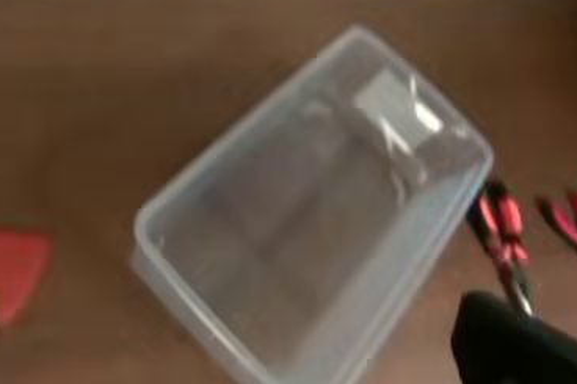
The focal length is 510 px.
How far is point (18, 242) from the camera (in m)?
0.409
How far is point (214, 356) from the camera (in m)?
0.418
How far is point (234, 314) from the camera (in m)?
0.440
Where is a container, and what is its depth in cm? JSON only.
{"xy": [295, 231], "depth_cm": 49.4}
